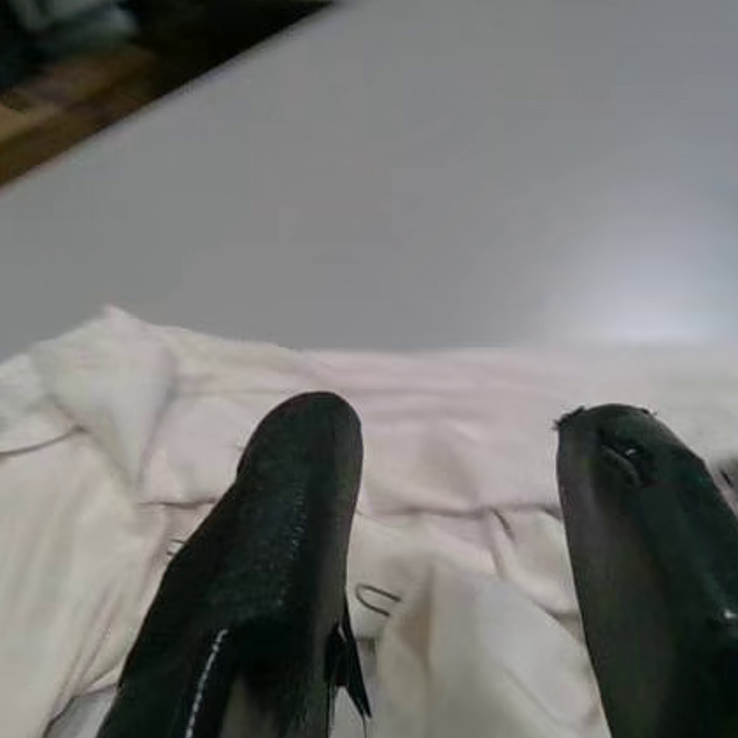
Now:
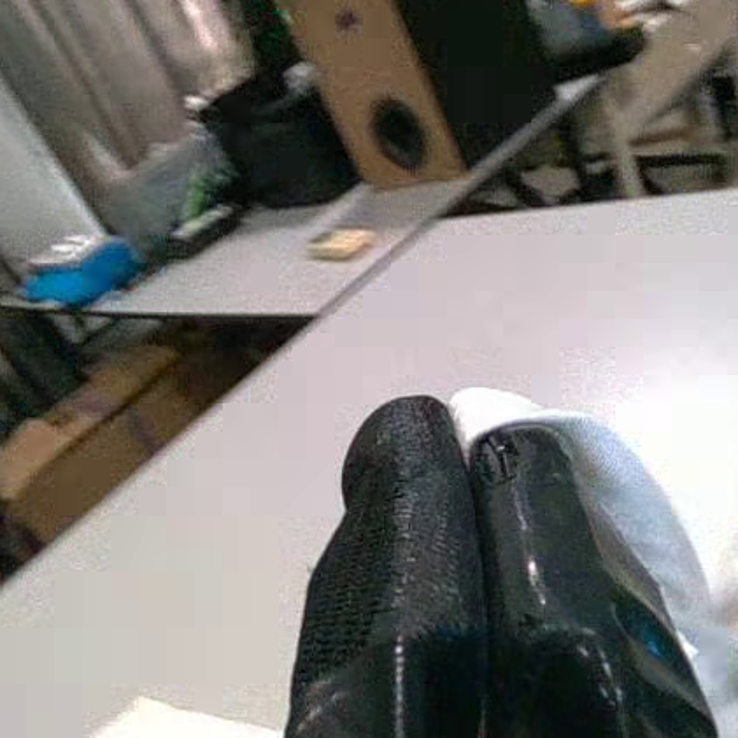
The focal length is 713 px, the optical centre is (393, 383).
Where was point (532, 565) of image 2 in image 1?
on the gripper
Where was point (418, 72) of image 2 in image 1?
out of view
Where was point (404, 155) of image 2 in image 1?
out of view
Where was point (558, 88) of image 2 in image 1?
out of view
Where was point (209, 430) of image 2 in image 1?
[206, 97]
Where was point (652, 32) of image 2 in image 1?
out of view
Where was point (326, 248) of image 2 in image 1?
out of view
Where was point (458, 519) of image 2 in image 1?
on the gripper
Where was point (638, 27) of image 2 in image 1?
out of view
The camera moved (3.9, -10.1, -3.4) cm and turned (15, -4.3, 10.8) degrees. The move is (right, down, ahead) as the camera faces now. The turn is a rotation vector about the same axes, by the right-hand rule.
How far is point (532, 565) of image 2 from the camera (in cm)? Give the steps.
In image 1: it moves with the camera, so can't triangulate
Depth ≈ 6.3 cm
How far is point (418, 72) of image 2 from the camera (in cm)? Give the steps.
In image 1: out of view, so can't triangulate
Depth ≈ 92.2 cm
